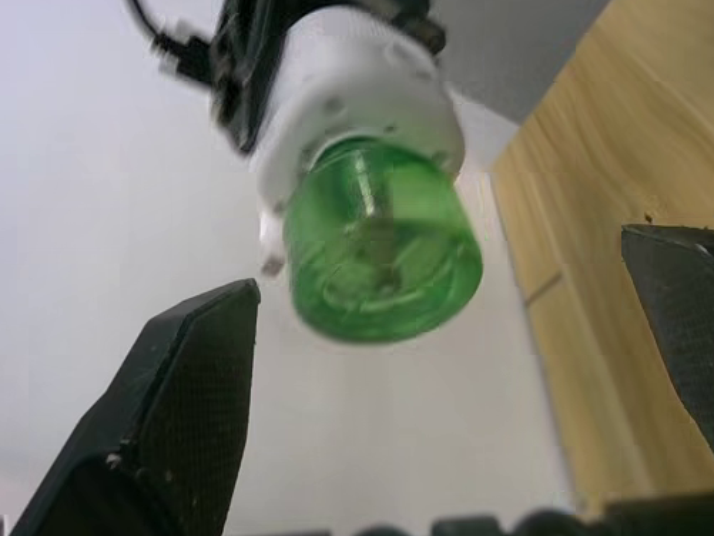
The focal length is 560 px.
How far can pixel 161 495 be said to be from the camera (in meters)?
0.069

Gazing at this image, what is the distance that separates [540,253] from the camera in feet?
1.673

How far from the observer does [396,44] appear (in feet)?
0.481

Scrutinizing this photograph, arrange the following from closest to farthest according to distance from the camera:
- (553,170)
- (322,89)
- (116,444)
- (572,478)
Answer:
(116,444), (322,89), (572,478), (553,170)

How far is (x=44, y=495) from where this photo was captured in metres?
0.066

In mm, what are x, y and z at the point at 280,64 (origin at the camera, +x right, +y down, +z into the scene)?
(-21, -57, 155)

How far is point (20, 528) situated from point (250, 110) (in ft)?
0.391

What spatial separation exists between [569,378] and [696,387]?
0.364 metres

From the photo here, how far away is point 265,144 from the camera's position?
0.147m

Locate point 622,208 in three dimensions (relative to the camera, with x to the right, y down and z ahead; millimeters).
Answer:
(210, -47, 425)

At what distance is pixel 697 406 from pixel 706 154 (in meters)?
0.363

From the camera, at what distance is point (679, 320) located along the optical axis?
0.081 meters

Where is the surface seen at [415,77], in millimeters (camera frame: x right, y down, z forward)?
(15, -49, 142)

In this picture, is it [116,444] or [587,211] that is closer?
[116,444]

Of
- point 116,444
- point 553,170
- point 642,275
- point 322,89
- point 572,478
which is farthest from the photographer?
point 553,170

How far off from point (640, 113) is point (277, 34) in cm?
38.0

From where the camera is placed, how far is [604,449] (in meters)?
0.363

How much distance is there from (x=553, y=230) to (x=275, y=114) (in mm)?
414

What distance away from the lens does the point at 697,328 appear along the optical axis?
0.075 meters

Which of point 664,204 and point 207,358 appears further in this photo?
point 664,204

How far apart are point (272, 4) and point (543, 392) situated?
1.408 feet

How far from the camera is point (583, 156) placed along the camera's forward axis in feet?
1.627

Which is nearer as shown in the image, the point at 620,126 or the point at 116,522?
the point at 116,522
